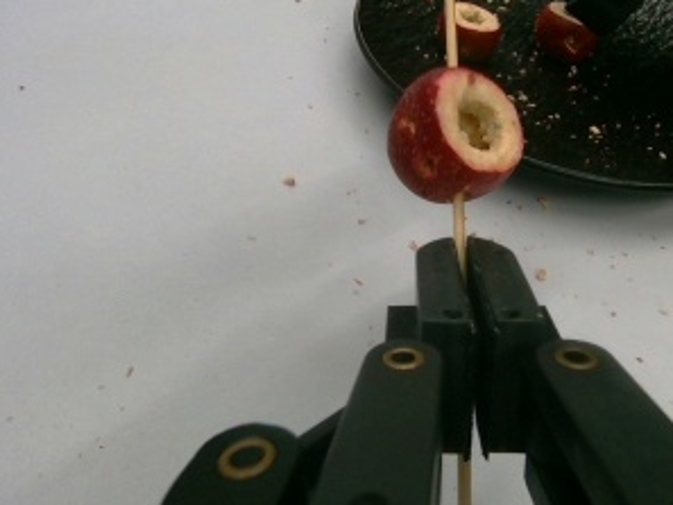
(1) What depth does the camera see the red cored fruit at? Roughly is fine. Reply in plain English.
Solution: It's roughly 9 centimetres from the lens.
